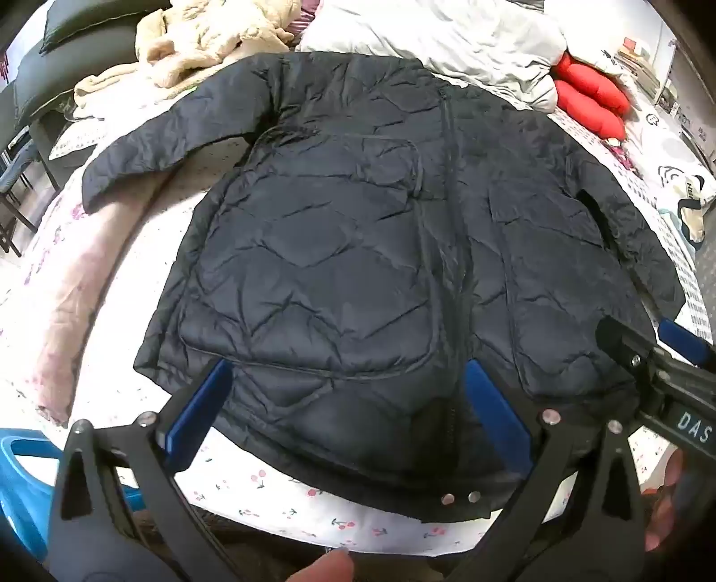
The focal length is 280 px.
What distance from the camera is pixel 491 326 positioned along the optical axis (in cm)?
23.5

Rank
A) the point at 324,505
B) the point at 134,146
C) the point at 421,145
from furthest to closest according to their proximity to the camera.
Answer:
the point at 421,145, the point at 134,146, the point at 324,505

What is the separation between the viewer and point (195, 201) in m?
0.30

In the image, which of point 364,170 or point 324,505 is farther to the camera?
point 364,170

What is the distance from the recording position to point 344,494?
0.517 feet

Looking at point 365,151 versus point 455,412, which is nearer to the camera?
point 455,412

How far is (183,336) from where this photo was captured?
0.20 metres

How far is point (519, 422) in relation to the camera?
0.225 feet

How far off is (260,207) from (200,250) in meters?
0.08

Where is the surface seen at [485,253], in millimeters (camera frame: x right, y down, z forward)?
(149, -43, 278)

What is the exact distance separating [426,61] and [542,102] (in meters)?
0.34

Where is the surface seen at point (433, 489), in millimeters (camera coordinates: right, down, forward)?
(61, 145, 158)

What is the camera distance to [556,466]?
0.153ft

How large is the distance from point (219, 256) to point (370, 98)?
0.35 metres

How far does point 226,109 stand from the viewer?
0.881ft

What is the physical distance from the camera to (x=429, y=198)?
30.6 centimetres

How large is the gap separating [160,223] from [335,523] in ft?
1.23
